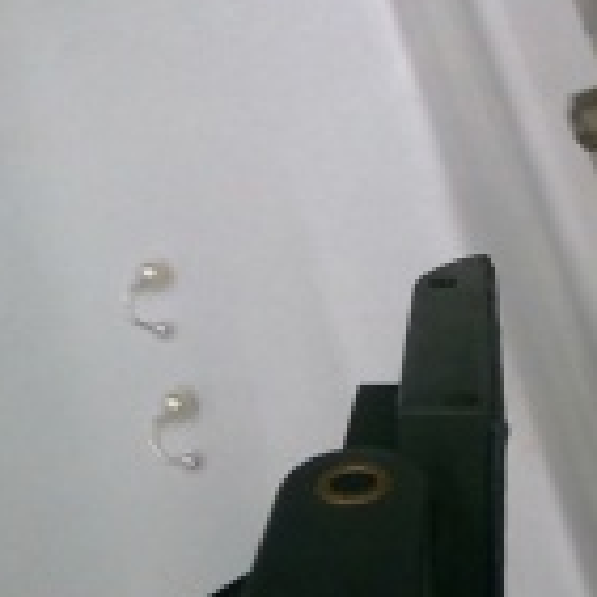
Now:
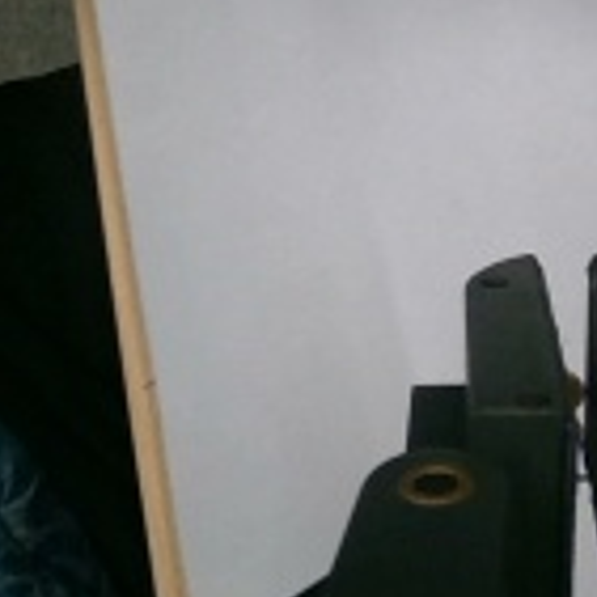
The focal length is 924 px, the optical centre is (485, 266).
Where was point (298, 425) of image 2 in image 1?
[21, 246]
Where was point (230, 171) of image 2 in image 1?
out of view
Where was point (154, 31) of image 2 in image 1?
out of view
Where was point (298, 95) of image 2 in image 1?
out of view
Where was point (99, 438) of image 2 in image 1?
out of view
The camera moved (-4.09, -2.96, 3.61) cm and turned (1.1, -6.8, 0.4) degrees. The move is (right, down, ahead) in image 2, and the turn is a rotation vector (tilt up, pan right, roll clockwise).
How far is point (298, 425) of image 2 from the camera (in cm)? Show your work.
In image 1: (21, 246)
Lens distortion: small
With the camera's turn undone = (21, 246) rotated by (-1.1, 6.8, -0.4) degrees = (151, 267)
Parallax in y = 267 - 425 = -158 px
Pixels from centre = 267 - 266 = 1 px
Depth = (focal length × move down - pixels from centre × move ahead) / parallax = (924 × (-2.96) - 1 × 3.61) / (-158) = (-2735.04 - 3.61) / (-158) = -2738.65 / (-158) = 17.3 cm
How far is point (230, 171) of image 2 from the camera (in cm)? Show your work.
In image 1: out of view, so can't triangulate
Estimated depth ≈ 18.9 cm
